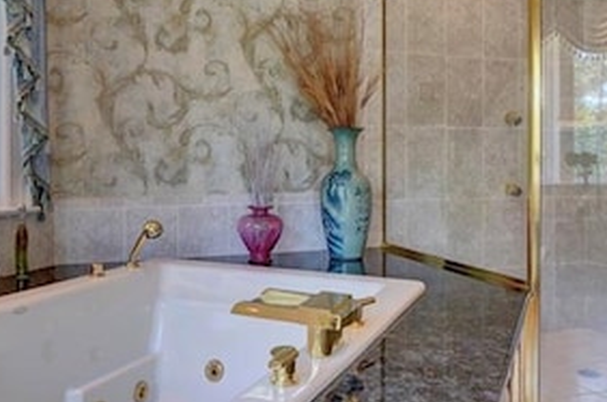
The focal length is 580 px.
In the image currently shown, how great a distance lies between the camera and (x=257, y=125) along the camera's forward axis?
2412 millimetres

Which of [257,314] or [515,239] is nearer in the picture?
[257,314]

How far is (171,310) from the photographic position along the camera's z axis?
191cm

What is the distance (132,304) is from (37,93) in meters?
0.79

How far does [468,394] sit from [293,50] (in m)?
1.70

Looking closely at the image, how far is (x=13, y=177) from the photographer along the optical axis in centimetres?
195

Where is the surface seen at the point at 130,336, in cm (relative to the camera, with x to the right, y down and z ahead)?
(-55, 42, 181)

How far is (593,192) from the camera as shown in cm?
248

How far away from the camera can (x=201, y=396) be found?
1.80 m

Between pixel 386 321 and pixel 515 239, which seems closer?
pixel 386 321

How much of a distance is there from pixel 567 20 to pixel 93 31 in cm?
192

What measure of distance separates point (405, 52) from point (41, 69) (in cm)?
156

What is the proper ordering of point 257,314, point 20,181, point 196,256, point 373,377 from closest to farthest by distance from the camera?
1. point 373,377
2. point 257,314
3. point 20,181
4. point 196,256

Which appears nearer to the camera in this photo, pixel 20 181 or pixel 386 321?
pixel 386 321

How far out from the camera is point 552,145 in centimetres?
231

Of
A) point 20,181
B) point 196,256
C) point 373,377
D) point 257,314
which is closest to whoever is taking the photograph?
point 373,377

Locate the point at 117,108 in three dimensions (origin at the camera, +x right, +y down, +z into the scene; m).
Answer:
(-0.73, -0.37, 2.19)

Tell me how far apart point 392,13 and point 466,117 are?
0.57m

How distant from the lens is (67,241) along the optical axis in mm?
2144

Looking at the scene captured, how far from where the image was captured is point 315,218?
8.38 feet

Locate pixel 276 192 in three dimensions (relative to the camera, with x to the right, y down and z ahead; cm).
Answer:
(-12, -5, 247)

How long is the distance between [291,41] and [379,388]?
170 centimetres

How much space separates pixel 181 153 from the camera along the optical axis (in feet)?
7.55
